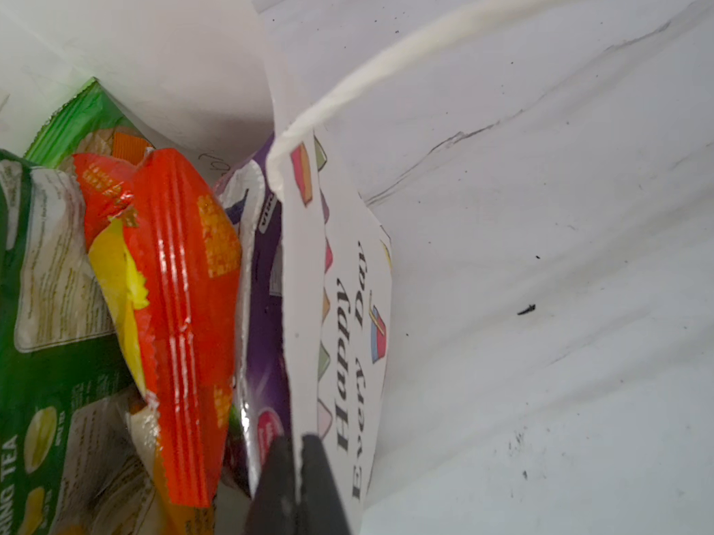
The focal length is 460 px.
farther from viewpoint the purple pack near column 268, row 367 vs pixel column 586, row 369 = pixel column 586, row 369
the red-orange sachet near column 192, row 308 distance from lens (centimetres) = 13.7
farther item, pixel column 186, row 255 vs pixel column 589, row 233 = pixel column 589, row 233
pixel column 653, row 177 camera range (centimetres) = 35.4
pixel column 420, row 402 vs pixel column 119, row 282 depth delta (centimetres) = 20.1
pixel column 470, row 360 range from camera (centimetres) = 34.1
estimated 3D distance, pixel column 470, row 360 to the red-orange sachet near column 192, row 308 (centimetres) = 24.4
